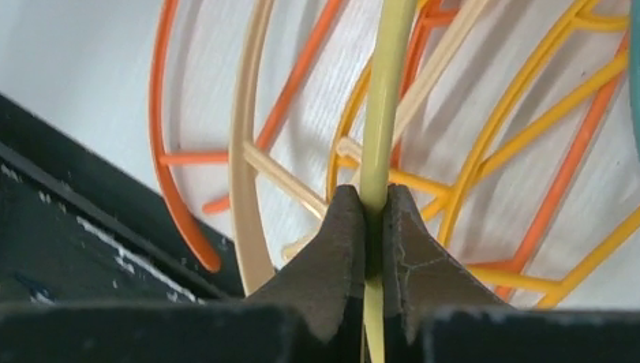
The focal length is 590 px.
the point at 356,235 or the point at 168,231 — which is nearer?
the point at 356,235

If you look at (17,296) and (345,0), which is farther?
(17,296)

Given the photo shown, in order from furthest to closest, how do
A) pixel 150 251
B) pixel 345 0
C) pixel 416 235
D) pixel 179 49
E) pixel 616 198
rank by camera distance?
1. pixel 150 251
2. pixel 179 49
3. pixel 345 0
4. pixel 616 198
5. pixel 416 235

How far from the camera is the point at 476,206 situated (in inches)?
11.66

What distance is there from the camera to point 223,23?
33.8cm

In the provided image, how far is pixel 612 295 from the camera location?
278 mm

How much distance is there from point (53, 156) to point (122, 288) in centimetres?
9.9

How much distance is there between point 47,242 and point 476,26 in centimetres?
30.7

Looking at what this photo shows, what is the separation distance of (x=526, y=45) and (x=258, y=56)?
133 mm

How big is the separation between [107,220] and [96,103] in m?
0.07

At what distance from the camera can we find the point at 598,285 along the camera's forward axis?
11.01 inches

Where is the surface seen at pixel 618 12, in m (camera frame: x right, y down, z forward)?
(0.139, -0.078, 0.255)

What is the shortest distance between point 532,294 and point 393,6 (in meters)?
0.22

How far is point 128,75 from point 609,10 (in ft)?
0.90

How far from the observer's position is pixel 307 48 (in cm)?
31.5

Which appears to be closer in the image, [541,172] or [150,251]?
[541,172]

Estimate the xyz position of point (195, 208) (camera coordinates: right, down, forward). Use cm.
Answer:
(-7.2, 1.5, 36.2)

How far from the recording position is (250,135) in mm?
303

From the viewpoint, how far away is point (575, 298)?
0.28 metres

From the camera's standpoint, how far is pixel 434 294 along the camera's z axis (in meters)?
0.08

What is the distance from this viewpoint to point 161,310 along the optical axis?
3.7cm

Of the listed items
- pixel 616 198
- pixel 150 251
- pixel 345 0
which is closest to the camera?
pixel 616 198

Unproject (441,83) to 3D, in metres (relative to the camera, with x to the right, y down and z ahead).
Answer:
(0.062, -0.050, 0.294)
